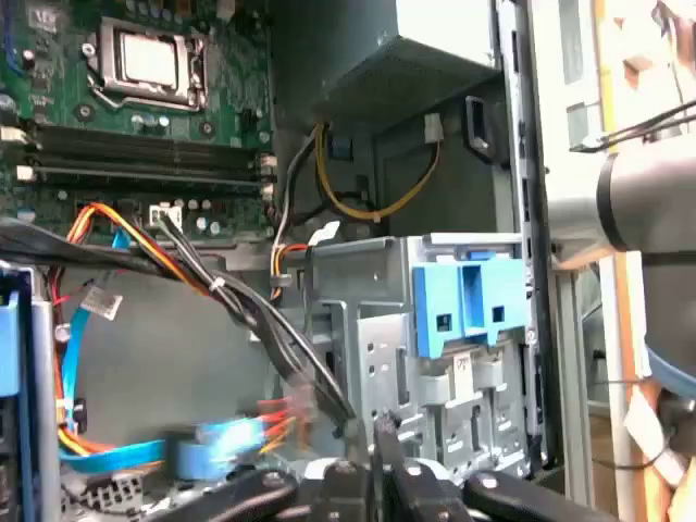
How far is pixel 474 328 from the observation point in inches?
8.84

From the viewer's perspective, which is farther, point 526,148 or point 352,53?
point 526,148

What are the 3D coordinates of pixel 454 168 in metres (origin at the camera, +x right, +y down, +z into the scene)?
(0.072, -0.066, 0.291)

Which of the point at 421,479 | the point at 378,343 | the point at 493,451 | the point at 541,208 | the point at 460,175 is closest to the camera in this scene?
the point at 421,479

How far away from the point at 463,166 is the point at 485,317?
0.111m

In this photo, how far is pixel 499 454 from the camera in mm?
241

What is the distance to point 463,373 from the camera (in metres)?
0.228

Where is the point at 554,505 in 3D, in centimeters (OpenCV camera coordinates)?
(4.3, 5.0, 8.9)

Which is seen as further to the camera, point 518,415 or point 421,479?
point 518,415

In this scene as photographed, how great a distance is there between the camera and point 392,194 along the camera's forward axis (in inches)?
12.19

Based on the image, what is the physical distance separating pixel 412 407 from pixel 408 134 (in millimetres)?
193

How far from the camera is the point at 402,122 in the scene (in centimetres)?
31.1

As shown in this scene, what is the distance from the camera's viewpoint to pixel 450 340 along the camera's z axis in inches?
8.57

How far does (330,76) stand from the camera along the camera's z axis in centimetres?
26.1

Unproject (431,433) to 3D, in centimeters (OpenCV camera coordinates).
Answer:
(4.2, 8.4, 21.4)

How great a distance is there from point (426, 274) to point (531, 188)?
11.0 cm

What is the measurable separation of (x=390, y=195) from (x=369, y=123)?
0.054 m

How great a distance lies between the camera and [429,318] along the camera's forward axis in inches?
8.13

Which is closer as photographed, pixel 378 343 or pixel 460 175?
pixel 378 343

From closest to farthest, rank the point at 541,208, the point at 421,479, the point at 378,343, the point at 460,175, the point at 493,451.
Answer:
the point at 421,479 < the point at 378,343 < the point at 493,451 < the point at 541,208 < the point at 460,175

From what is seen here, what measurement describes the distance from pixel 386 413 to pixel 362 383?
19 mm

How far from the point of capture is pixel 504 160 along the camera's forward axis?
269 millimetres
